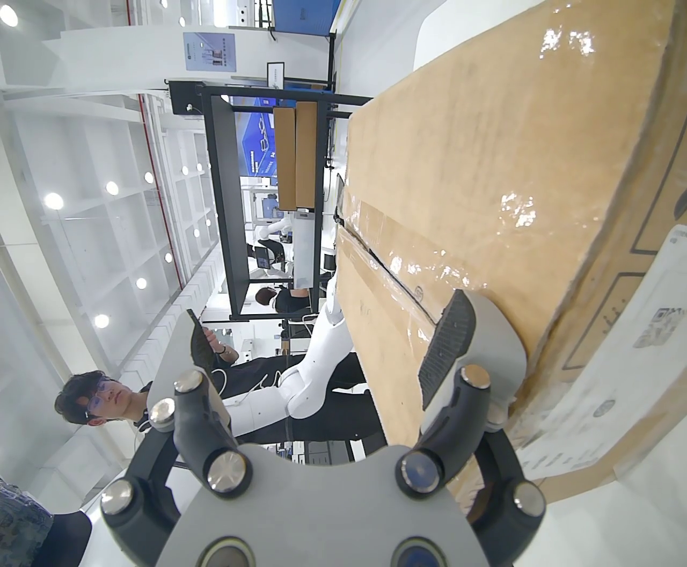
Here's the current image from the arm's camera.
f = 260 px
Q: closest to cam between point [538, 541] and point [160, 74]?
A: point [538, 541]
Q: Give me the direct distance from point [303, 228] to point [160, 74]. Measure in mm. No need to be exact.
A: 3788 millimeters
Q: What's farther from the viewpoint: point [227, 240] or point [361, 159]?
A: point [227, 240]
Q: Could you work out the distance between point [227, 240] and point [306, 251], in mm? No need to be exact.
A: 268 millimeters
